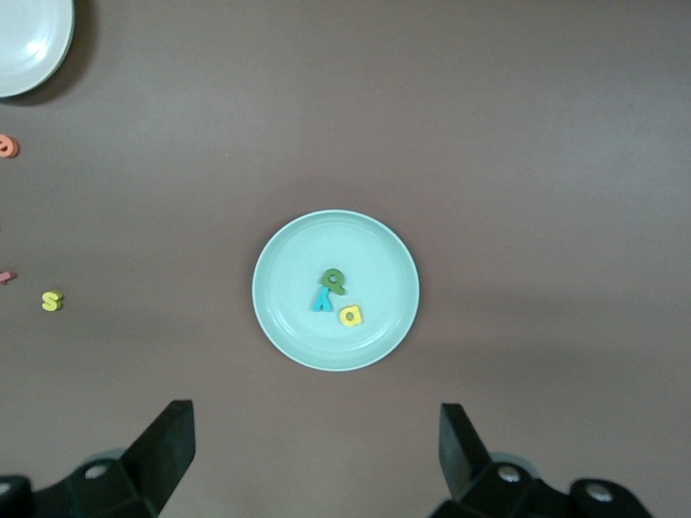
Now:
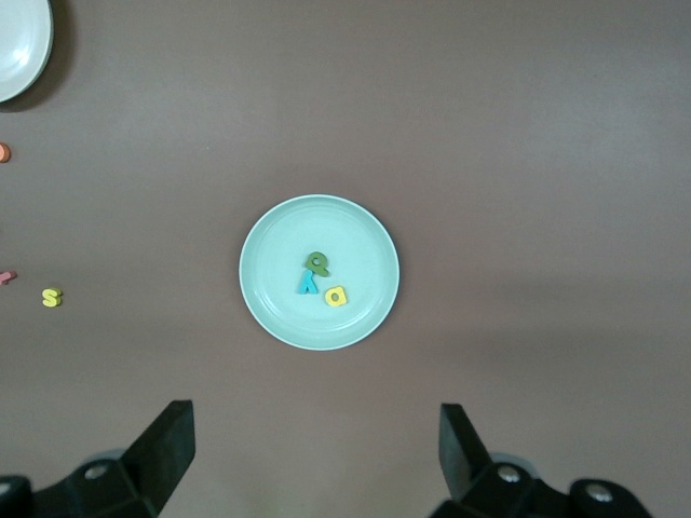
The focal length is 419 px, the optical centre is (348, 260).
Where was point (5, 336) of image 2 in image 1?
[0, 339]
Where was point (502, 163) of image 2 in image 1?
[530, 188]
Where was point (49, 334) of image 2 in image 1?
[46, 339]
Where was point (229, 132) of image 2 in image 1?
[250, 140]
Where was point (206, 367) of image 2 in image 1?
[210, 382]
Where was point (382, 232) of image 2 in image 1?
[403, 251]
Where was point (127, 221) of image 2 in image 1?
[137, 226]
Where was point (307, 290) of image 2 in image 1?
[321, 308]
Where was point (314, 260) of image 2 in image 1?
[331, 277]
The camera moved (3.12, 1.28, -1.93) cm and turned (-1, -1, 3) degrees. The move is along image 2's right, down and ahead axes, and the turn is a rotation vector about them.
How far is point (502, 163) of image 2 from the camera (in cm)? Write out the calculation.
Same point in image 1: (530, 188)
Lens distortion: small
Corrected for the turn = (530, 188) rotated by (1, 1, -3) degrees = (535, 170)
Parallax in x = 535 - 502 = 33 px
Pixels from centre = 535 - 348 = 187 px
Depth = (focal length * move right - pixels from centre * move ahead) / parallax = (419 * 3.12 - 187 * (-1.93)) / 33 = (1307.28 - (-360.91)) / 33 = 1668.19 / 33 = 50.6 cm
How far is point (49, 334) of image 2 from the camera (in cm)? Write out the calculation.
Same point in image 1: (46, 339)
Lens distortion: small
Corrected for the turn = (46, 339) rotated by (1, 1, -3) degrees = (62, 346)
Parallax in x = 62 - 49 = 13 px
Pixels from centre = 62 - 348 = -286 px
Depth = (focal length * move right - pixels from centre * move ahead) / parallax = (419 * 3.12 - (-286) * (-1.93)) / 13 = (1307.28 - 551.98) / 13 = 755.3 / 13 = 58.1 cm
